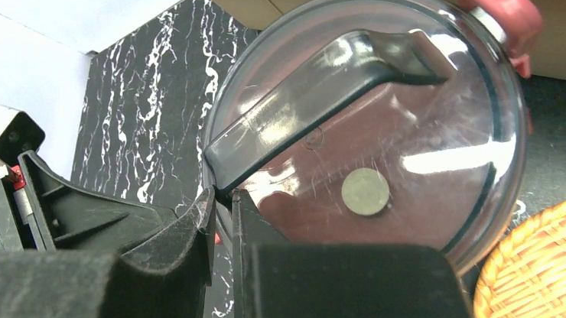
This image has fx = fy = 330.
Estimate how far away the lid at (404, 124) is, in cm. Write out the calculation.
Physical span ≈ 13.6 cm
Edge pixels: (220, 91), (524, 147)
Span in the image = √((524 − 220)² + (147 − 91)²) = 309 px
Depth = focal length × physical span / span in the image = 330 × 13.6 / 309 = 14.5 cm
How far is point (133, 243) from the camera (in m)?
0.216
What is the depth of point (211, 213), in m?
0.116
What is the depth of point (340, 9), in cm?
15.2
